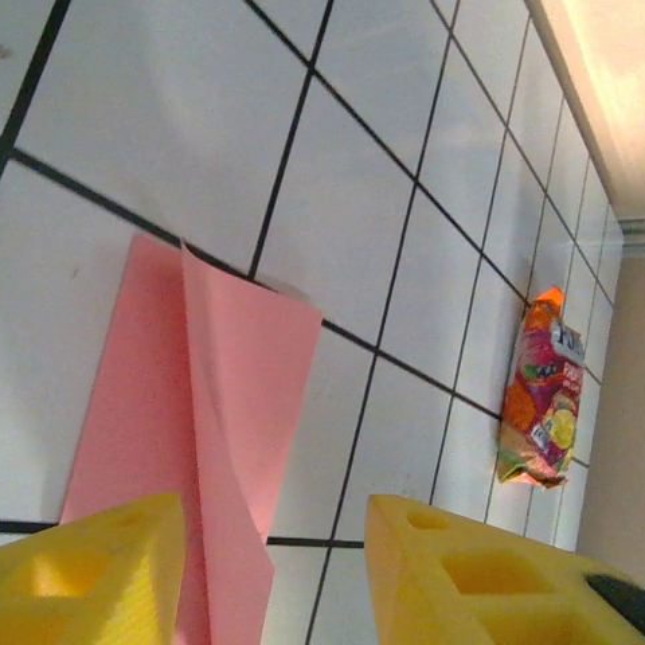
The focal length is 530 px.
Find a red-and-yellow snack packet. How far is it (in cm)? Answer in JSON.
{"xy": [539, 403], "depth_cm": 39.9}
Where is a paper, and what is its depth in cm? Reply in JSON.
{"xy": [229, 389], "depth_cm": 20.9}
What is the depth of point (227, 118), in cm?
19.9
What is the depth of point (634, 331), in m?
0.69
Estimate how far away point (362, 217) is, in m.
0.26
